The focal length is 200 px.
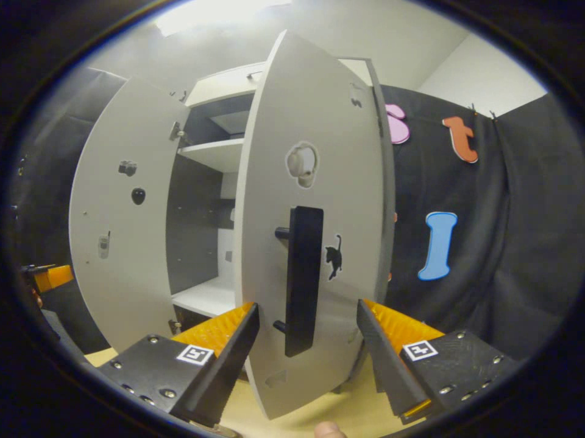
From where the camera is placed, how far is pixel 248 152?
0.483 feet

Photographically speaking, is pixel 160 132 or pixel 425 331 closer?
pixel 425 331

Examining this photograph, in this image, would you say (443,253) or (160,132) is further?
(443,253)

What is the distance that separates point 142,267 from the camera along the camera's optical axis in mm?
305

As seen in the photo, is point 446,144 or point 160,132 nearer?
point 160,132

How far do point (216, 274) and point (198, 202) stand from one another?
301mm

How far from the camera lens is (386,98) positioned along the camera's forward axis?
619 millimetres

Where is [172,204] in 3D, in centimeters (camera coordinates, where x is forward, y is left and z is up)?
(41.3, 29.6, 4.3)

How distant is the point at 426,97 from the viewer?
0.561 metres

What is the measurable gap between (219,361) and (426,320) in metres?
0.914

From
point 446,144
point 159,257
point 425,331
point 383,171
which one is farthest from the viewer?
point 446,144

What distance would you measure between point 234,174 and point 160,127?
341 mm

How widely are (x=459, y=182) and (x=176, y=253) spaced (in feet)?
3.292

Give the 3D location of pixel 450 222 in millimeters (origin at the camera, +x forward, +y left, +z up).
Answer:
(564, -602, -11)

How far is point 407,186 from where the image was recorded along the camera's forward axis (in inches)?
24.33

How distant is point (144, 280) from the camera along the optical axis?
0.306 meters

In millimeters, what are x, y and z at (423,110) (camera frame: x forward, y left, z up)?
(569, -558, 546)

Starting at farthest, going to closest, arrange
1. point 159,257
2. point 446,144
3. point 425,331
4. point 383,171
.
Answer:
point 446,144, point 159,257, point 383,171, point 425,331

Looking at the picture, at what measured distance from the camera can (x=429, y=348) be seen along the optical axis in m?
0.054

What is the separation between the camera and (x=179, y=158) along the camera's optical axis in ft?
1.345

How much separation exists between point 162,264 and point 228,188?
0.368m

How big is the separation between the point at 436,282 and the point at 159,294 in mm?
928

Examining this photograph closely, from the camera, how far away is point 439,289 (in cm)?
57.7
